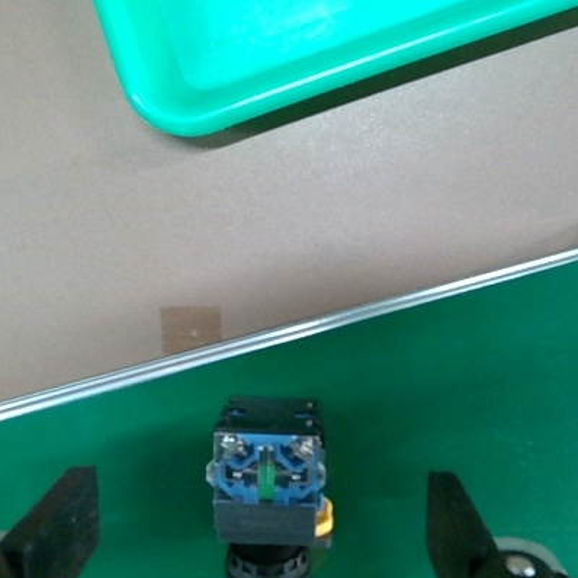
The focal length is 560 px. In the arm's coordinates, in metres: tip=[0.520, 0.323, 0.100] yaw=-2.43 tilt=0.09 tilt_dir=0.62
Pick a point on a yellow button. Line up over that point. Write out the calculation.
Yellow button: pixel (269, 504)
Where the gripper would land: (267, 485)
Gap right in the picture: about 0.003 m
Gap up in the picture: about 0.002 m
Picture right, in the arm's axes = (cos(yaw), sin(yaw)) = (cos(-2.43), sin(-2.43)) = (-0.757, -0.653)
Picture up, in the arm's axes = (-sin(yaw), cos(yaw)) = (0.653, -0.757)
Move = gap right * picture right + gap up * picture up = 0.003 * (-0.757, -0.653) + 0.002 * (0.653, -0.757) = (-0.001, -0.003) m
Target = tip + move = (0.520, 0.323) + (-0.001, -0.003) = (0.519, 0.320) m
Length of the move = sqrt((-0.001)^2 + (-0.003)^2) = 0.003 m
Lined up before the move (within 0.02 m)? 0.003 < 0.02, so yes
